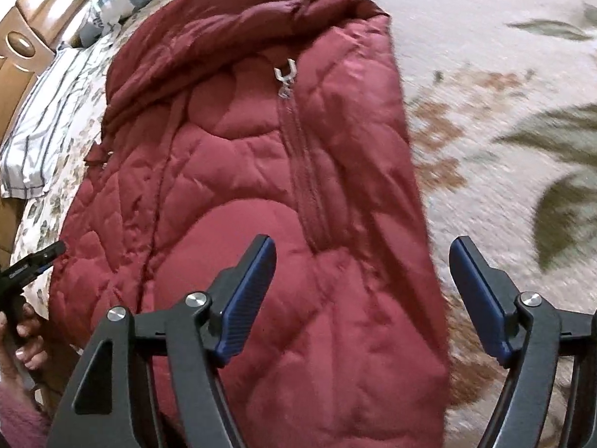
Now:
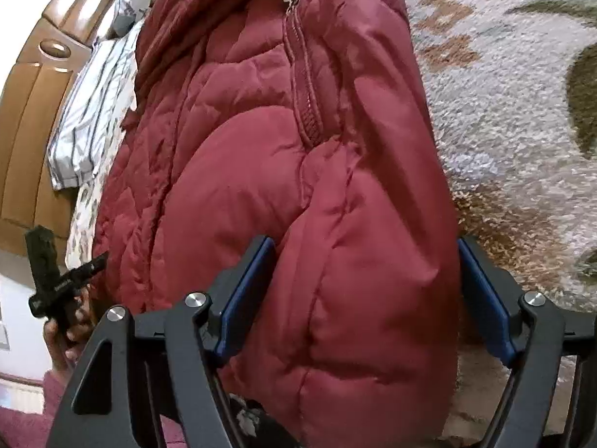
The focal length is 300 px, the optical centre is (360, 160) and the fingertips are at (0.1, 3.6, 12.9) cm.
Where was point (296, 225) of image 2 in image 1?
[318, 325]
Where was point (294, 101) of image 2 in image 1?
[297, 202]
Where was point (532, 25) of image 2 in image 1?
[513, 157]
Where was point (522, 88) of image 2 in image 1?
[499, 216]
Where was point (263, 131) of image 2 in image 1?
[271, 232]
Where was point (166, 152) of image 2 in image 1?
[146, 214]
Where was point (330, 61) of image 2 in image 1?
[337, 174]
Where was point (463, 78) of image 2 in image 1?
[451, 201]
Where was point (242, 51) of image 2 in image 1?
[235, 128]
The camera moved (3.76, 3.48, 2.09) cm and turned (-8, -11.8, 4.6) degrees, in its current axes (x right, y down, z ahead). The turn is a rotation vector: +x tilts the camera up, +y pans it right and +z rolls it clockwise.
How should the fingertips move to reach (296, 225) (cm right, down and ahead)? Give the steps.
Match in image 1: (318, 325)
Lens distortion: large, but it mostly cancels out here
Corrected for the turn = (318, 325) rotated by (8, 11.8, -4.6) degrees = (392, 274)
Shift in x = 392 − 296 = 96 px
Pixels from centre = 392 − 360 = 32 px
Depth = (focal length × move right − pixels from centre × move ahead) / shift = (300 × 3.76 − 32 × 2.09) / 96 = (1128 − 66.88) / 96 = 1061.12 / 96 = 11.1 cm
Right of the camera = (x − centre x) × depth / focal length = (296 − 360) × 11.1 / 300 = -2.4 cm
Down from the camera = (y − centre y) × depth / focal length = (225 − 160) × 11.1 / 300 = 2.4 cm
From the fingertips = (right, down, depth) − fingertips = (-2.4, 2.4, 11.1) − (0.1, 3.6, 12.9) = (-2.5, -1.2, -1.8) cm
If I closed now, would that point be between the fingertips? maybe
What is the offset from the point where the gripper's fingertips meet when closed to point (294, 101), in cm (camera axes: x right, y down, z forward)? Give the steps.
Match in image 1: (297, 202)
Lens distortion: small
Corrected for the turn = (297, 202) rotated by (8, 11.8, -4.6) degrees = (362, 162)
Shift in x = 362 − 294 = 68 px
Pixels from centre = 362 − 360 = 2 px
Depth = (focal length × move right − pixels from centre × move ahead) / shift = (300 × 3.76 − 2 × 2.09) / 68 = (1128 − 4.18) / 68 = 1123.82 / 68 = 16.5 cm
Right of the camera = (x − centre x) × depth / focal length = (294 − 360) × 16.5 / 300 = -3.6 cm
Down from the camera = (y − centre y) × depth / focal length = (101 − 160) × 16.5 / 300 = -3.2 cm
From the fingertips = (right, down, depth) − fingertips = (-3.6, -3.2, 16.5) − (0.1, 3.6, 12.9) = (-3.7, -6.8, 3.6) cm
If I closed now, would that point be between the fingertips? no
